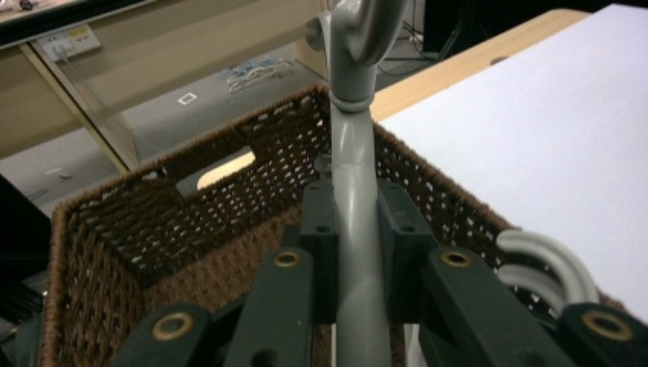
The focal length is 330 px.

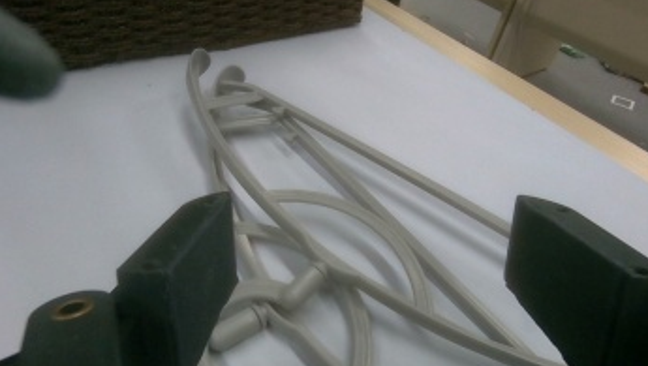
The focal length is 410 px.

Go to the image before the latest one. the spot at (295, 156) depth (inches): 14.2
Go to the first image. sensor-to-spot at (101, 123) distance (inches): 55.6
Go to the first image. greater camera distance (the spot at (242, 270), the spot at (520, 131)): spot at (520, 131)
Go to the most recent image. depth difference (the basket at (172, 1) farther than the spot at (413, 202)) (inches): 3.2
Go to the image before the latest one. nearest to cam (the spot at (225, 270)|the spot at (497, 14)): spot at (225, 270)
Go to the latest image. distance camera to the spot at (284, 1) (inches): 17.3
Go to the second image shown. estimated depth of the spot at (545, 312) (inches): 3.4
